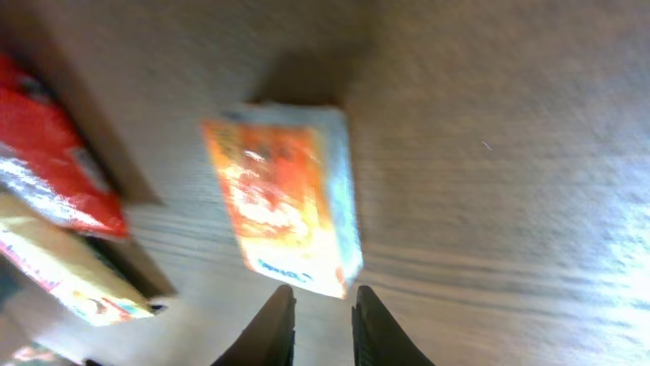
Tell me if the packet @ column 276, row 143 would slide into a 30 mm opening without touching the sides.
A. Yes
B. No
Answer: B
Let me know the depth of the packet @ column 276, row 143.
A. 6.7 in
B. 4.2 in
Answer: B
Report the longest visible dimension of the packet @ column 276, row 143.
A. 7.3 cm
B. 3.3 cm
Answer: A
